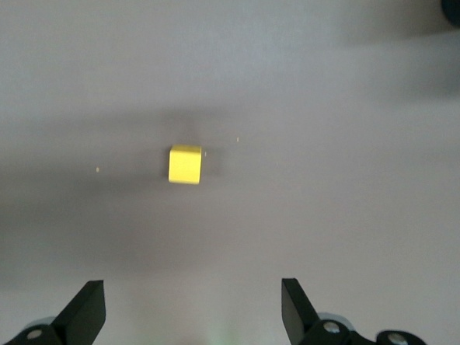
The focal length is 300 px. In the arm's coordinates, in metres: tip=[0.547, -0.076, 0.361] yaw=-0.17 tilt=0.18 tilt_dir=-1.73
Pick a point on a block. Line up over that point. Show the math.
Block: at (184, 170)
Going straight down, the gripper lands at: (204, 148)
Offset right in the picture ≈ -0.031 m
Offset up in the picture ≈ -0.027 m
Picture right, in the arm's axes = (cos(yaw), sin(yaw)) = (cos(-0.17), sin(-0.17)) = (0.986, -0.169)
Picture up, in the arm's axes = (-sin(yaw), cos(yaw)) = (0.169, 0.986)
Move = offset right × picture right + offset up × picture up = -0.031 × (0.986, -0.169) + (-0.027) × (0.169, 0.986) = (-0.035, -0.021) m
Goal = tip + move = (0.547, -0.076) + (-0.035, -0.021) = (0.512, -0.097) m
Length of the move = √((-0.035)² + (-0.021)²) = 0.041 m
Lined up to begin with (within 0.02 m)? 0.041 ≥ 0.02, so no
